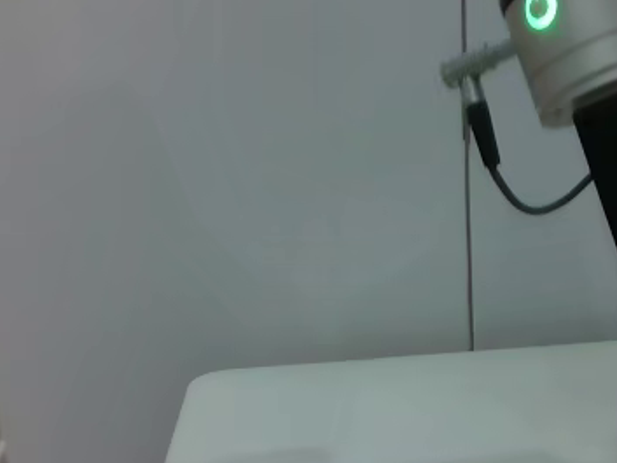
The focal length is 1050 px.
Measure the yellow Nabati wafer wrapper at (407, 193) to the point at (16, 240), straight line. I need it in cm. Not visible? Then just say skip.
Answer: skip
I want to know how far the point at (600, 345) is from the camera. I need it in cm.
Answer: 83.7cm
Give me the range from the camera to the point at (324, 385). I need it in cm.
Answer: 77.6cm
